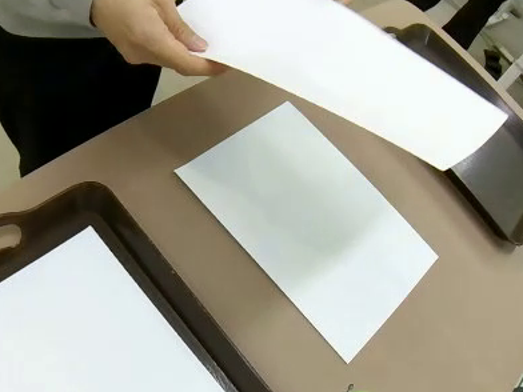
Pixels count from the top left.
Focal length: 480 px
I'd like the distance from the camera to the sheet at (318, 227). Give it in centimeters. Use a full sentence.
The camera sees the sheet at (318, 227) at a depth of 56.7 centimeters.
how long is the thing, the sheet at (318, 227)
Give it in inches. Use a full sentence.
From one end to the other, the sheet at (318, 227) is roughly 11.5 inches.
